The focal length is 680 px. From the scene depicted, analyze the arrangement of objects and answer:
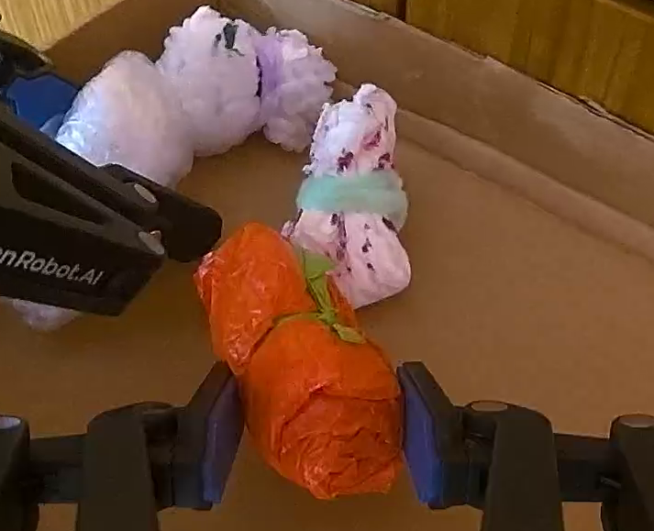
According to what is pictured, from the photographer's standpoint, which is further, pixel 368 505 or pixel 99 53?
pixel 99 53

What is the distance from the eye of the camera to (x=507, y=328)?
193mm

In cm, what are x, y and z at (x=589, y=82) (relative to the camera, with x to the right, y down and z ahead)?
(8.8, -6.0, 20.9)

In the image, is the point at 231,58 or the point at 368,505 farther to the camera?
the point at 231,58

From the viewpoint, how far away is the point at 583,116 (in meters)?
0.200

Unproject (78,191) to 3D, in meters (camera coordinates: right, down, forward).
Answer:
(-0.046, -0.013, 0.121)

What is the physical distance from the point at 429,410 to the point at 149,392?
0.104 m

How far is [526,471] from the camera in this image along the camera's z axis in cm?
7.8

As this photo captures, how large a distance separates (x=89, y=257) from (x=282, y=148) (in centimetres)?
13.4

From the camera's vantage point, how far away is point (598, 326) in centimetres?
19.3

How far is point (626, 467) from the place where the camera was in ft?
0.258

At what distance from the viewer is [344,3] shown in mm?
239

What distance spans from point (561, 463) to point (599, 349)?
0.364 ft

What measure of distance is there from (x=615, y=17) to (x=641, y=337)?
3.88 inches

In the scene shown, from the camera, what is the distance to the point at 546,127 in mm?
210

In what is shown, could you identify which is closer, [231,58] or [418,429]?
[418,429]

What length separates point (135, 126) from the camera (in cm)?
19.7

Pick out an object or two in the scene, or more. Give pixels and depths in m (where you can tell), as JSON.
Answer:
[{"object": "green tie", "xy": [321, 298]}, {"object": "shallow cardboard box", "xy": [642, 147], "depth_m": 0.190}, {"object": "teal band", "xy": [357, 203]}]
